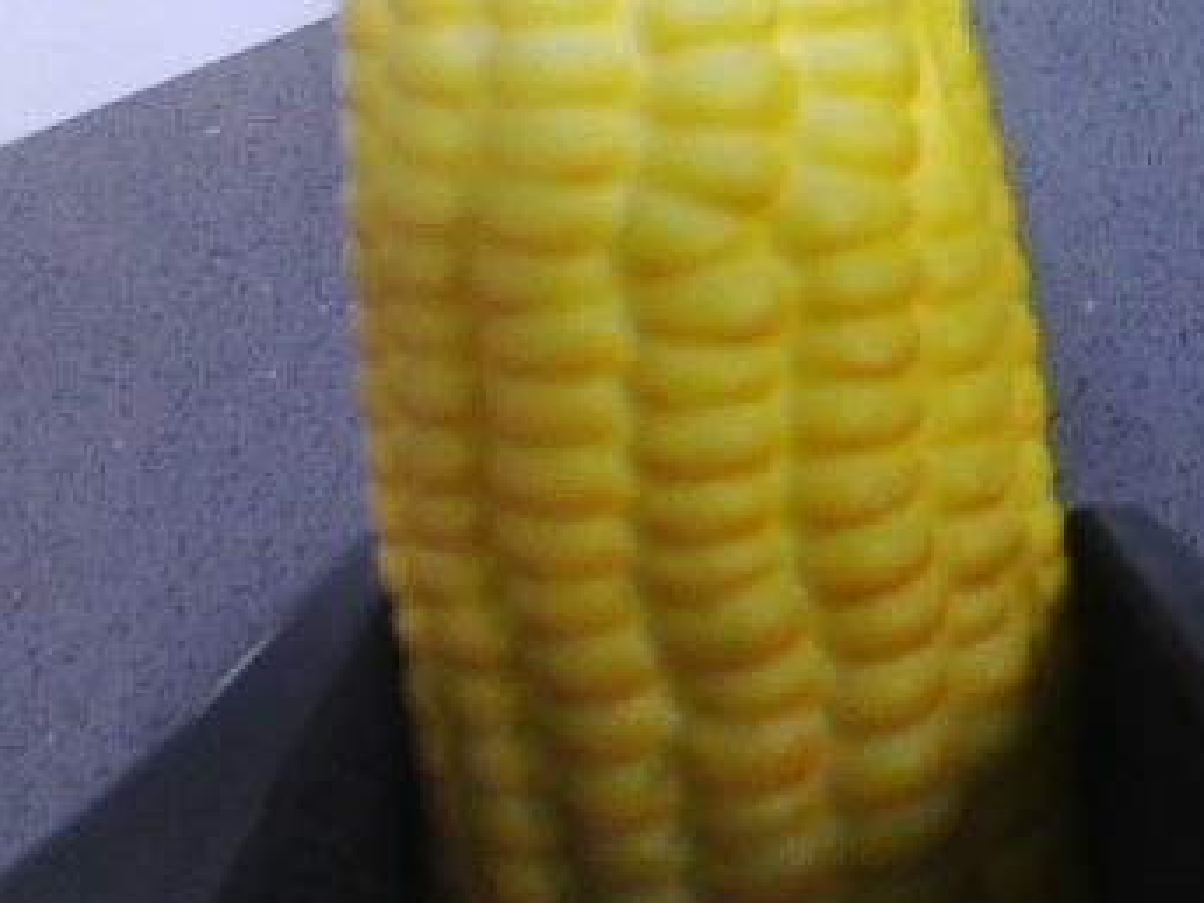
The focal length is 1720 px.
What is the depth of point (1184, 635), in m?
0.10
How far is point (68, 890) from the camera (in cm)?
7.4
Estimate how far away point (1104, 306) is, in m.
0.52
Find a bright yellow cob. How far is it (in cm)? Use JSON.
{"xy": [705, 397], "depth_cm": 9.0}
